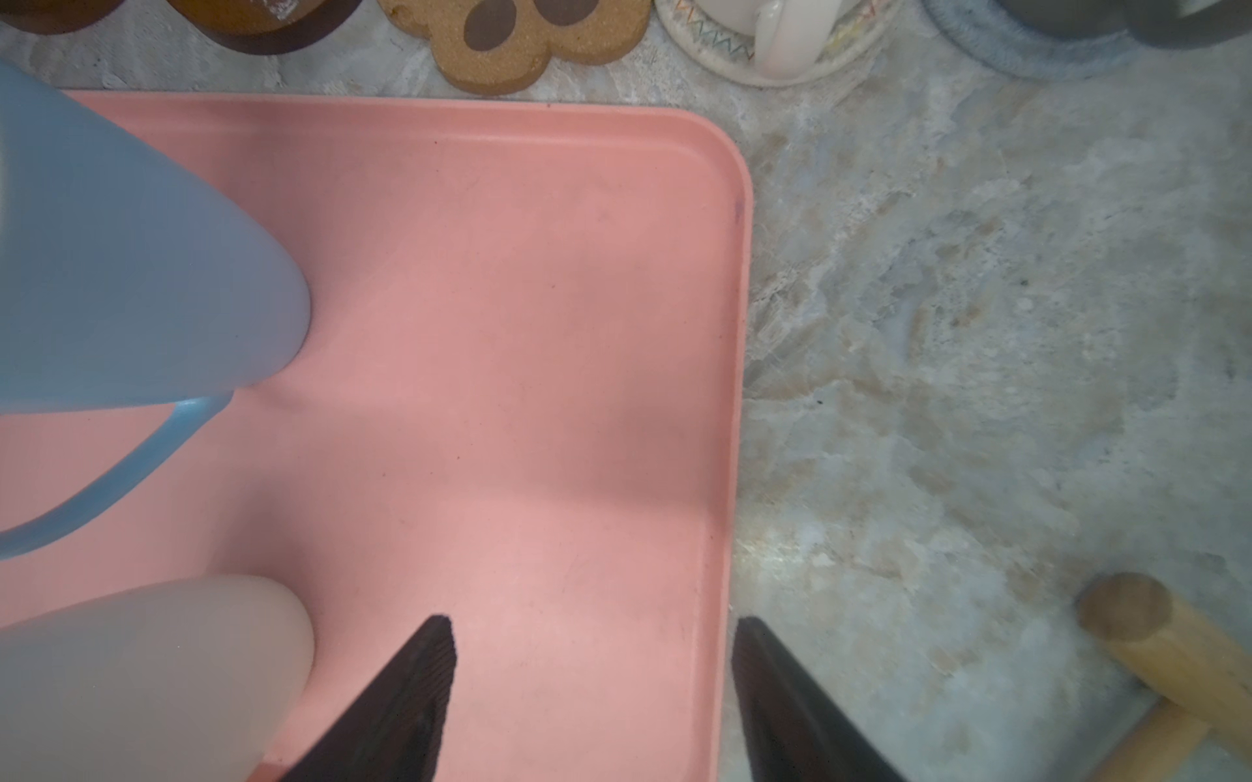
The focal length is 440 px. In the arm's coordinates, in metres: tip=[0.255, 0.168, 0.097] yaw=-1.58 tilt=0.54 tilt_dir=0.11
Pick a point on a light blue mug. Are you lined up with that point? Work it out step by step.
Light blue mug: pixel (154, 297)
Where the gripper would land: (616, 540)
Gap right in the picture ≈ -0.126 m
Gap up in the picture ≈ 0.076 m
Picture right, in the arm's axes = (cos(yaw), sin(yaw)) = (cos(-1.58), sin(-1.58)) = (-0.009, -1.000)
Picture up, in the arm's axes = (-sin(yaw), cos(yaw)) = (1.000, -0.009)
Move = gap right × picture right + gap up × picture up = -0.126 × (-0.009, -1.000) + 0.076 × (1.000, -0.009) = (0.077, 0.125) m
Goal = tip + move = (0.255, 0.168) + (0.077, 0.125) = (0.332, 0.293) m
Distance to move = √(0.077² + 0.125²) = 0.147 m
Lined up (within 0.02 m)? 0.147 ≥ 0.02, so no
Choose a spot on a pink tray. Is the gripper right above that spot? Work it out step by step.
Pink tray: pixel (480, 463)
Where the gripper would land: (616, 540)
Gap right in the picture ≈ -0.057 m
Gap up in the picture ≈ 0.029 m
Picture right, in the arm's axes = (cos(yaw), sin(yaw)) = (cos(-1.58), sin(-1.58)) = (-0.009, -1.000)
Picture up, in the arm's axes = (-sin(yaw), cos(yaw)) = (1.000, -0.009)
Move = gap right × picture right + gap up × picture up = -0.057 × (-0.009, -1.000) + 0.029 × (1.000, -0.009) = (0.030, 0.057) m
Goal = tip + move = (0.255, 0.168) + (0.030, 0.057) = (0.285, 0.225) m
Distance to move = √(0.030² + 0.057²) = 0.064 m
Lined up (within 0.02 m)? 0.064 ≥ 0.02, so no
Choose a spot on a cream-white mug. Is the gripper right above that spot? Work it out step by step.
Cream-white mug: pixel (789, 25)
Where the gripper would land: (616, 540)
Gap right in the picture ≈ 0.053 m
Gap up in the picture ≈ 0.152 m
Picture right, in the arm's axes = (cos(yaw), sin(yaw)) = (cos(-1.58), sin(-1.58)) = (-0.009, -1.000)
Picture up, in the arm's axes = (-sin(yaw), cos(yaw)) = (1.000, -0.009)
Move = gap right × picture right + gap up × picture up = 0.053 × (-0.009, -1.000) + 0.152 × (1.000, -0.009) = (0.152, -0.054) m
Goal = tip + move = (0.255, 0.168) + (0.152, -0.054) = (0.407, 0.114) m
Distance to move = √(0.152² + (-0.054)²) = 0.161 m
Lined up (within 0.02 m)? 0.161 ≥ 0.02, so no
